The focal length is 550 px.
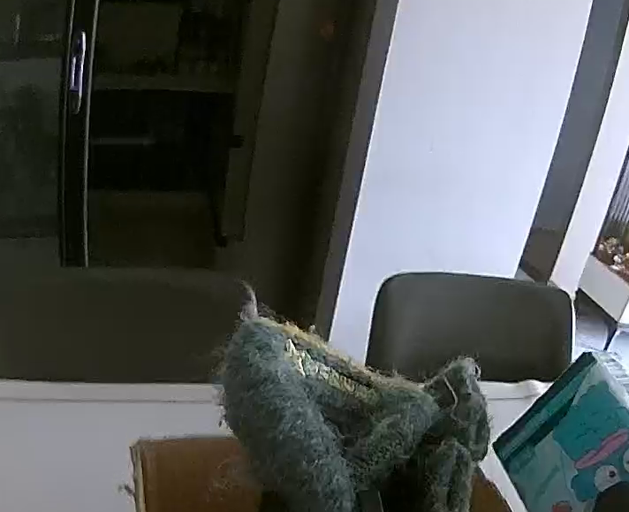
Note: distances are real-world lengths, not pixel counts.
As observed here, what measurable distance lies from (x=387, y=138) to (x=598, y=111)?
79.60 inches

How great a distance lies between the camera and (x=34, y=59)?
4.020 ft

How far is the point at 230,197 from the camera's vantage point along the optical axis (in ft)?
5.462

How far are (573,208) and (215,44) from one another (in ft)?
7.706

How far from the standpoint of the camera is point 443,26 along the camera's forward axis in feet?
4.364

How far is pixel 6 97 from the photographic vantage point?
1243 millimetres

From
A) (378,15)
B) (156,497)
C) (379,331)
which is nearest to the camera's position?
(156,497)

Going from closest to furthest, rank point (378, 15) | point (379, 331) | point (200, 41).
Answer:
point (379, 331)
point (378, 15)
point (200, 41)

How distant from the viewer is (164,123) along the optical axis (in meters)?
3.089

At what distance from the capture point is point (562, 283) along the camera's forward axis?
9.797 feet

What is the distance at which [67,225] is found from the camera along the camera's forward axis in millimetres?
1420

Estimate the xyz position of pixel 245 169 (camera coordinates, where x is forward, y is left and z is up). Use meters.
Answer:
(1.637, 0.208, 0.267)

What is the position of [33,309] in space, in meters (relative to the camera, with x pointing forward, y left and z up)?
(0.579, 0.331, -0.050)

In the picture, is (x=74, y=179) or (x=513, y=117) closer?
(x=74, y=179)

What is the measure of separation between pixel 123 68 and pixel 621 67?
2876mm

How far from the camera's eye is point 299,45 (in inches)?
59.36

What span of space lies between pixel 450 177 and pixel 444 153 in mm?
75

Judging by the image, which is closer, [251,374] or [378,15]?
[251,374]

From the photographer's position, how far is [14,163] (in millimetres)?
1320

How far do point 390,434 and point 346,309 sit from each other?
4.976 ft

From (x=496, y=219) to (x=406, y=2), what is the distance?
28.15 inches

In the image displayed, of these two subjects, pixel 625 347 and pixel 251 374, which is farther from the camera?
pixel 625 347

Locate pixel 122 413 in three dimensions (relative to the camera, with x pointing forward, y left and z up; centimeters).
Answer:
(55.8, 21.5, -16.8)
